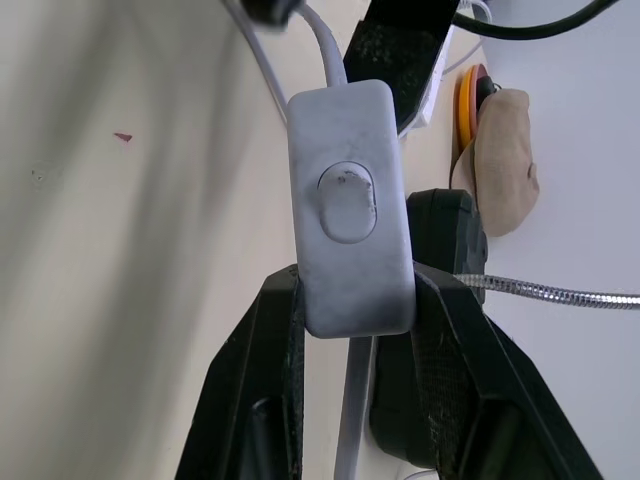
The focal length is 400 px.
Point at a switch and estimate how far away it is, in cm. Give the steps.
Pixel: (351, 260)
Opposite edges: (335, 84), (363, 337)
Span in pixels = √((363 − 335)² + (337 − 84)²) = 255 px
Physical span ≈ 5.6 cm
Distance from the camera = focal length × physical span / span in pixels = 400 × 5.6 / 255 = 8.8 cm
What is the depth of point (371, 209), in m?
0.08
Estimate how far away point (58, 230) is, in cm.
13.0
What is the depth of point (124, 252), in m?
0.15
